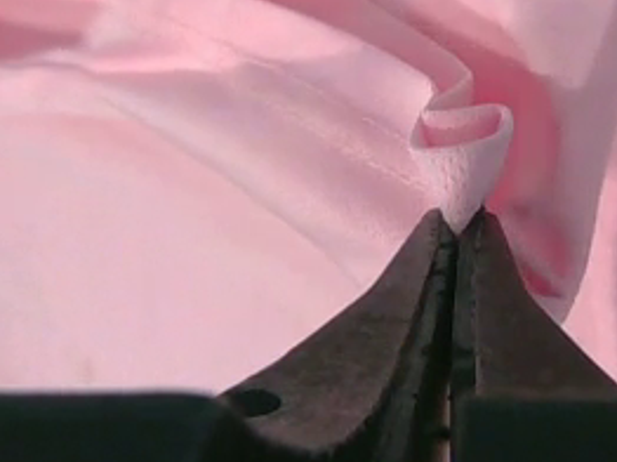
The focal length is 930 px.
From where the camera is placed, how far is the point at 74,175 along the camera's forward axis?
33.9 cm

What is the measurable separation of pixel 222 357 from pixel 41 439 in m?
0.30

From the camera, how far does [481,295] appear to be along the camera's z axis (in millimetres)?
102

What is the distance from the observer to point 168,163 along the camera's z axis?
30.3 cm

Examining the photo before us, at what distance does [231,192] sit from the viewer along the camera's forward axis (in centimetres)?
29.0

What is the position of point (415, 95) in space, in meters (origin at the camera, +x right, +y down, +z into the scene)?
(0.023, -0.029, 0.198)

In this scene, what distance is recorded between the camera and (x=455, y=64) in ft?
0.62

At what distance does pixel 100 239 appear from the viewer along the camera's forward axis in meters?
0.35

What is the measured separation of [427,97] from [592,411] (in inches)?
6.52

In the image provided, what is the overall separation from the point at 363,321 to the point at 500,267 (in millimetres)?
22

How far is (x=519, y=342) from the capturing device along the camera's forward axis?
0.09m

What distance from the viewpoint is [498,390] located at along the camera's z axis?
0.08 meters

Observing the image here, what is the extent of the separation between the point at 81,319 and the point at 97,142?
0.09m

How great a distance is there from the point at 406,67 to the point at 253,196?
0.291 feet

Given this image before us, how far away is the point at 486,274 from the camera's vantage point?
109 mm

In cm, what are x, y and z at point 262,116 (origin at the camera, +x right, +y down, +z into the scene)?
(-1.1, -2.9, 23.9)

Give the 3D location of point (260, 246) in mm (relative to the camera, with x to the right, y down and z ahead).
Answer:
(-14, 4, 295)

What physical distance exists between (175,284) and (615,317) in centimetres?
16.0
